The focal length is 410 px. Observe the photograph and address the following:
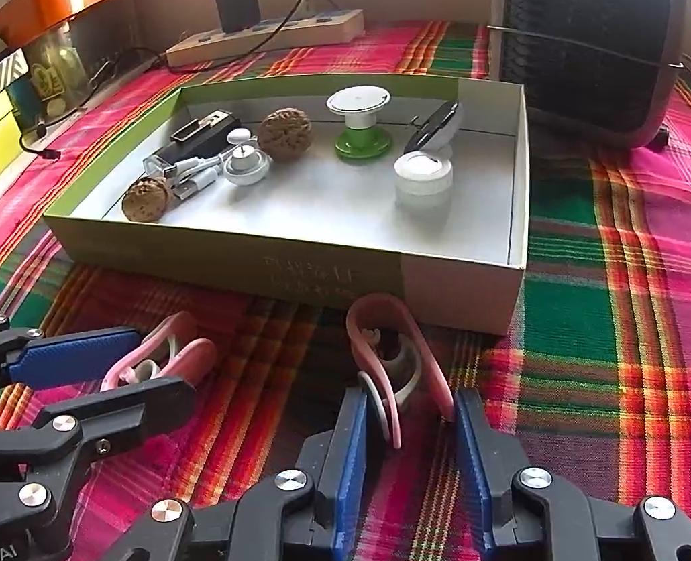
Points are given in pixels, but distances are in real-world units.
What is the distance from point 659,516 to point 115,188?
0.968 feet

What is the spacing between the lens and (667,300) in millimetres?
133

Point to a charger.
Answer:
(270, 35)

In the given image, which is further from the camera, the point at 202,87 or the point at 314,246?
the point at 202,87

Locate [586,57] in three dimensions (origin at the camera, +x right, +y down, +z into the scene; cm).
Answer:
(12.7, -12.6, 17.4)

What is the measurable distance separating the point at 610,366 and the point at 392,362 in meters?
0.078

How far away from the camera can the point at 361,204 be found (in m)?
0.195

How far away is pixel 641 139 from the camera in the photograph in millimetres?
186

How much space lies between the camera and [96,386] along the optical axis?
0.150 meters

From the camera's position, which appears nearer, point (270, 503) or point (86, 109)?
point (270, 503)

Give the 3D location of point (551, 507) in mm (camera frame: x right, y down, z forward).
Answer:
(38, 43, 62)

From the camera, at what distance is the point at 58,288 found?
0.648 ft

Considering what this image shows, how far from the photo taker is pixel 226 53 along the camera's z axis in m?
0.433

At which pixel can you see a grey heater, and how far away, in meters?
[588, 42], 0.168 meters

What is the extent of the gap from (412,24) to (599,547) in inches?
20.77

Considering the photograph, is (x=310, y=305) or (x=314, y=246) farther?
(x=310, y=305)

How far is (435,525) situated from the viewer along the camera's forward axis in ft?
0.328

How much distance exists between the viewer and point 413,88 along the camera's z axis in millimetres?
218

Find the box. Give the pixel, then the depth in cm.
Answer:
[464,283], 12.2 cm

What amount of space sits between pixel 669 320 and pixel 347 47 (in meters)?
0.388
